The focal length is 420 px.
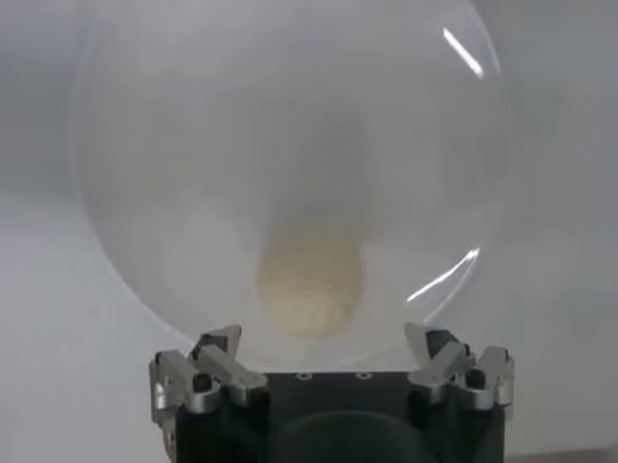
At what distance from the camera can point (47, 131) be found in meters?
0.274

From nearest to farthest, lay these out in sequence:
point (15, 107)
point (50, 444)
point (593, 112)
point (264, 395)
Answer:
point (264, 395), point (15, 107), point (50, 444), point (593, 112)

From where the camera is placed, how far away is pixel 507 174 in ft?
1.131

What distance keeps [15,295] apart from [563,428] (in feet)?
1.621

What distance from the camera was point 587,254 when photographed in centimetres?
38.1

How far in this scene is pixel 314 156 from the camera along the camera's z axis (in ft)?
1.019

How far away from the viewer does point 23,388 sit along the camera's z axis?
291 mm

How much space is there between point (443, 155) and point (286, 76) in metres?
0.135

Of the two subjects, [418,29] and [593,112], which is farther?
[593,112]

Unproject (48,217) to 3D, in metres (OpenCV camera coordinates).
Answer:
(-0.178, -0.010, 0.280)

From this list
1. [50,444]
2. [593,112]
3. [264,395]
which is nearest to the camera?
[264,395]

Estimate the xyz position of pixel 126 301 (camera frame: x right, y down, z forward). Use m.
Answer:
(-0.133, 0.051, 0.298)

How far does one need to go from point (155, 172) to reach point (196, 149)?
0.108ft

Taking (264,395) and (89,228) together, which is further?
(89,228)

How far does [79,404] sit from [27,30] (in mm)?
260

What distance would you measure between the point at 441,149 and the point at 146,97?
218 millimetres

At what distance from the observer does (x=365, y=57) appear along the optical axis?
30.5 centimetres

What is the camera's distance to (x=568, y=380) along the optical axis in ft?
1.302

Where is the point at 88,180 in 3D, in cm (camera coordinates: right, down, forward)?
(-14.6, -3.4, 27.2)

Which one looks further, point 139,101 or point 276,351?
point 276,351

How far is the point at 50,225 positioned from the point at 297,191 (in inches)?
6.82

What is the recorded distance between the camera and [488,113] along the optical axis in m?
0.324

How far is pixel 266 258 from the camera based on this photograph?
311 millimetres
